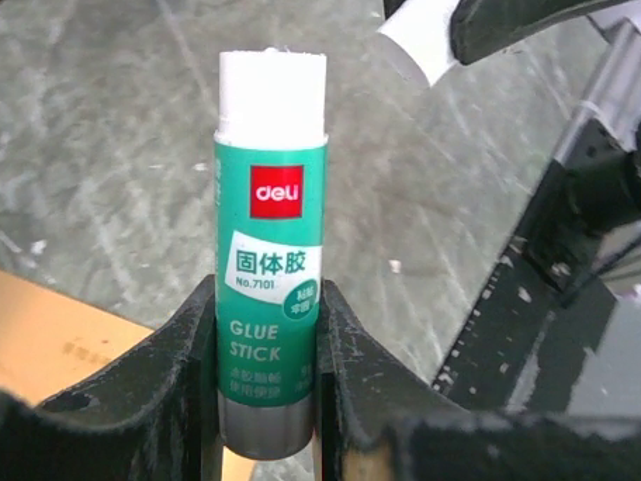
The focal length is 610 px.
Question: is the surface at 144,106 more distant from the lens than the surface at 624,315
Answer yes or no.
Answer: no

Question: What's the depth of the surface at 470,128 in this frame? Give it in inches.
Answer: approximately 21.1 inches

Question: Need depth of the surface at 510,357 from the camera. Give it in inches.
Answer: approximately 19.1 inches

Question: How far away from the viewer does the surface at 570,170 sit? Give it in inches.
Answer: approximately 22.4 inches

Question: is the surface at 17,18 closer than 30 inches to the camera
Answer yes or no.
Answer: yes

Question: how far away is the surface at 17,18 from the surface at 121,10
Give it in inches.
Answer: approximately 2.6 inches

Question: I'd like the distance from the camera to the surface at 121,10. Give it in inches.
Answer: approximately 15.5 inches

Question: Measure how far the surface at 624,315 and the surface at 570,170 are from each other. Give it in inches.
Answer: approximately 5.6 inches

